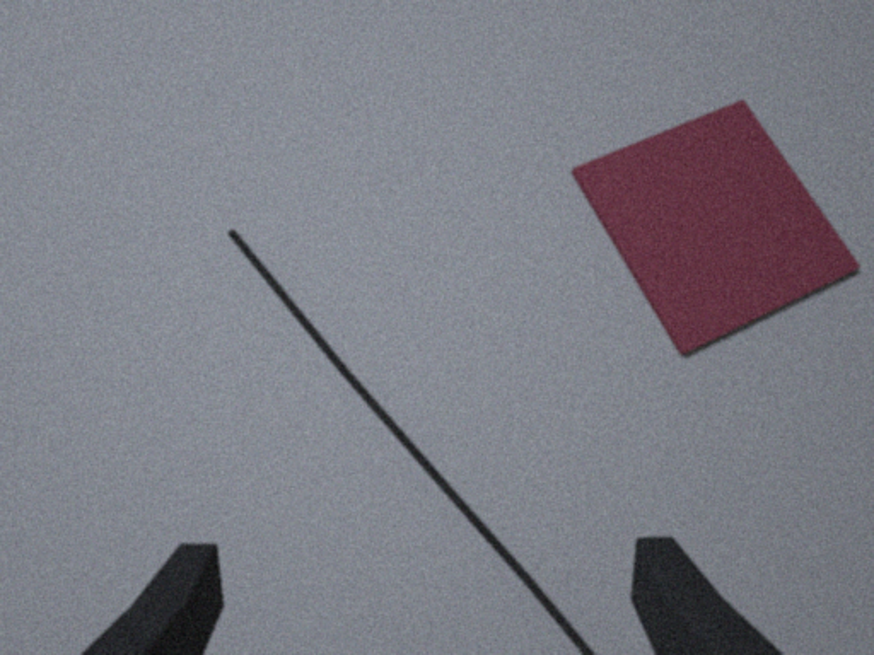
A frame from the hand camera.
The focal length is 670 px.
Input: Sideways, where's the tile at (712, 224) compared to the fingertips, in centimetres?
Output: right: 11.6cm
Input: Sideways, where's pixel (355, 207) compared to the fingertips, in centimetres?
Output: left: 2.8cm
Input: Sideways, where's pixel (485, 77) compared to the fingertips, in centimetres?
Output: right: 2.6cm
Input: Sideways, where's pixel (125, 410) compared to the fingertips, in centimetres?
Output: left: 10.5cm
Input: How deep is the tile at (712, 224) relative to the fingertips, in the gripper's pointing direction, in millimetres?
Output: 164mm
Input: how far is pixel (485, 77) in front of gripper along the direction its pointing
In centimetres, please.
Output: 20.2cm
